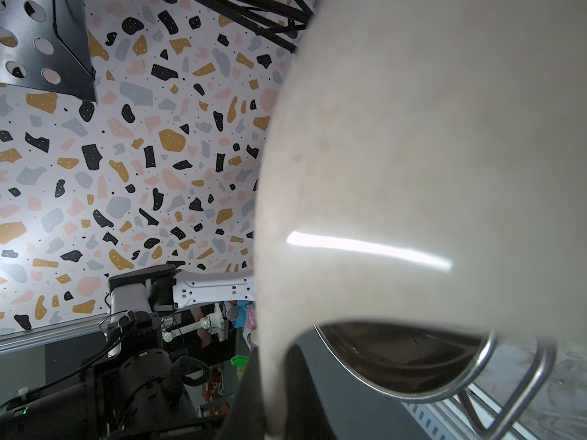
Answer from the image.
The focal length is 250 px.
Input: What's the depth of pixel [466, 383] in this frame?
a: 9.0 cm
b: 19.4 cm
Output: b: 19.4 cm
Input: So how far away from us is pixel [286, 425] in this picture?
a: 27.7 cm
b: 55.2 cm
c: 7.0 cm
d: 13.9 cm
Output: c: 7.0 cm
Input: Of pixel [270, 421] and pixel [94, 146], is the latter farther from the camera?
a: No
b: Yes
Output: b: Yes
Input: Distance of pixel [466, 383] relative to pixel [270, 421]?
a: 4.3 cm
b: 9.1 cm
c: 19.1 cm
d: 40.2 cm
Output: c: 19.1 cm
Input: Estimate depth: pixel [21, 245].
a: 106.8 cm
b: 55.1 cm
Output: b: 55.1 cm
Input: Give me the depth of pixel [190, 37].
a: 57.9 cm
b: 102.0 cm
c: 32.9 cm
Output: a: 57.9 cm
